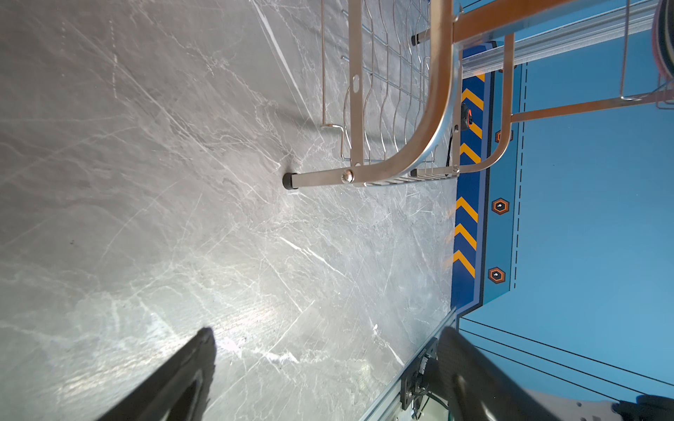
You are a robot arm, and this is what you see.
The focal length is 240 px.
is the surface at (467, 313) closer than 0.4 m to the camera No
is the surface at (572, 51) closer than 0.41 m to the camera No
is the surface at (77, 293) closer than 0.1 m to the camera No
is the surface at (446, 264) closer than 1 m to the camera Yes
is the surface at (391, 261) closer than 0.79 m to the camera Yes
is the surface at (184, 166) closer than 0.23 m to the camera Yes
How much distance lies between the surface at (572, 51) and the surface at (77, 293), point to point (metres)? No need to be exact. 1.01
